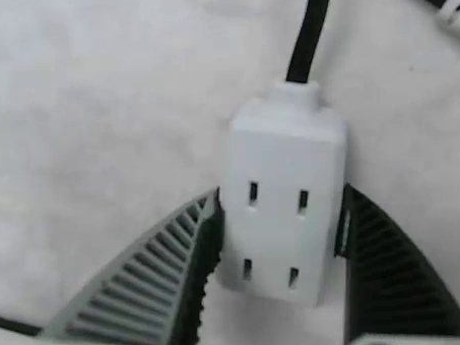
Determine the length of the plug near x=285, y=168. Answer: about 5.4 centimetres
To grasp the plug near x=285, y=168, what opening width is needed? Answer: about 2.8 centimetres
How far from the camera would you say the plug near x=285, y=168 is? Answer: about 10.6 centimetres
